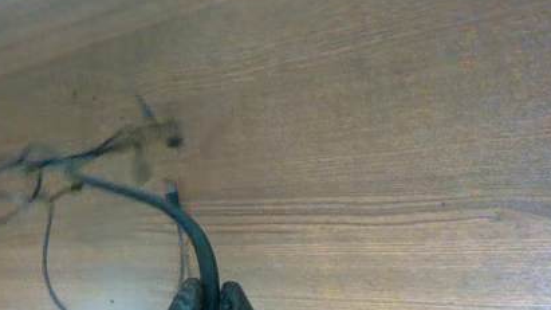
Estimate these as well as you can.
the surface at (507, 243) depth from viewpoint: 39.9 centimeters.
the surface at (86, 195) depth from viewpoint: 56.8 centimeters.
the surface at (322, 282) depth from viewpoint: 45.0 centimeters.
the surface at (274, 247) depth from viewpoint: 47.0 centimeters.
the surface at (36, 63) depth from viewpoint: 62.2 centimeters.
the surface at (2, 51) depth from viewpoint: 65.5 centimeters.
